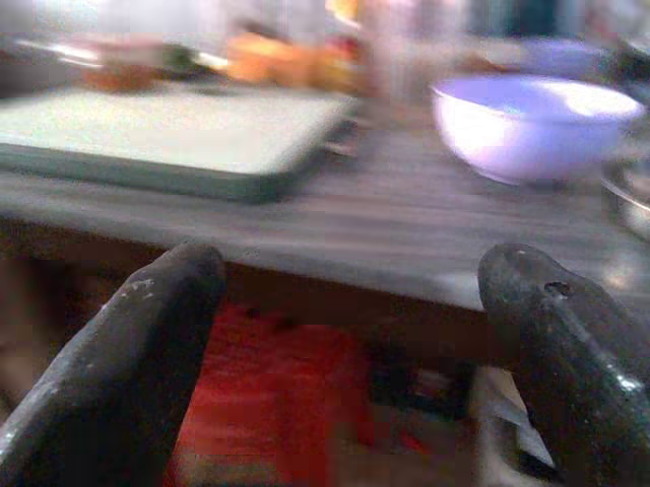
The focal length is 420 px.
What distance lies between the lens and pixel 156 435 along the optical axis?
6.6cm

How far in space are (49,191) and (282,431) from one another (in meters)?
0.352

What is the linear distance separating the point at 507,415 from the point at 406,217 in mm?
557

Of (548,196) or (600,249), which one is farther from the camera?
(548,196)

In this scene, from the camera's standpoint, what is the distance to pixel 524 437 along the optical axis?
639mm

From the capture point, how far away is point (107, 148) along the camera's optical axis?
29.8 cm

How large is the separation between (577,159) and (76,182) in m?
0.355

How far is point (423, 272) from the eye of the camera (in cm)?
21.5

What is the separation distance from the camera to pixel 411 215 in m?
0.263

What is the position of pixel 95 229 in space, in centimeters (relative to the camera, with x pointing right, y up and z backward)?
(-15.3, 0.8, -26.8)

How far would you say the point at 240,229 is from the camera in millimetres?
245

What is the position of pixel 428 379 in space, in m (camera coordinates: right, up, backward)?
(0.205, -0.288, -0.861)

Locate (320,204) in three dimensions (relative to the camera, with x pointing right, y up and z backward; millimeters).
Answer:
(-6, 25, -271)

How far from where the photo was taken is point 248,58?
53.9 cm

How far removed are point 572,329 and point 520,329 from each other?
0.58 inches

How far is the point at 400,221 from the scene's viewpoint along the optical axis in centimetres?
25.7

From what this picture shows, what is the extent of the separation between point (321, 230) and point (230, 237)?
0.053 metres

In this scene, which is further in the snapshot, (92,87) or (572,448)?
(92,87)

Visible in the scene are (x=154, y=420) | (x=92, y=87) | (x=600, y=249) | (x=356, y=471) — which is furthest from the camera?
(x=356, y=471)

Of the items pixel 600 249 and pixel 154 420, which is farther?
pixel 600 249

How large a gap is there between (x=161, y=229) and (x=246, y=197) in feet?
0.187

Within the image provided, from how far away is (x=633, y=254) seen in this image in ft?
0.764

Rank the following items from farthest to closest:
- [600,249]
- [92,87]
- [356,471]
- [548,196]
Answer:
[356,471] > [92,87] > [548,196] > [600,249]
